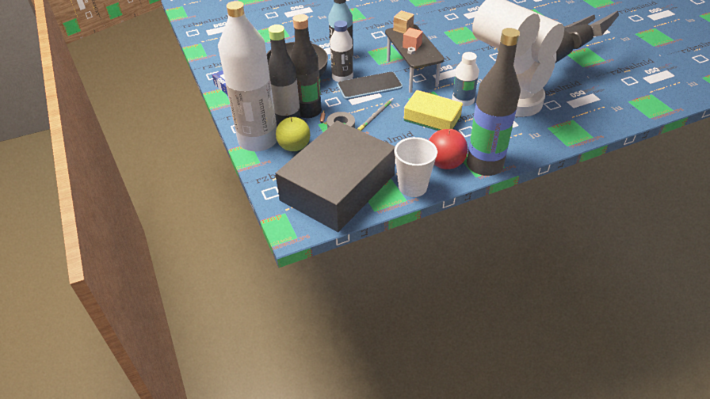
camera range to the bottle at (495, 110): 1.1 meters
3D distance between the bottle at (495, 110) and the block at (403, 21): 0.4 meters
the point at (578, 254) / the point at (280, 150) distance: 1.4 meters
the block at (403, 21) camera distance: 1.4 meters
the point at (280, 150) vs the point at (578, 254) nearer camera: the point at (280, 150)
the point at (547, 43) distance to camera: 1.2 meters
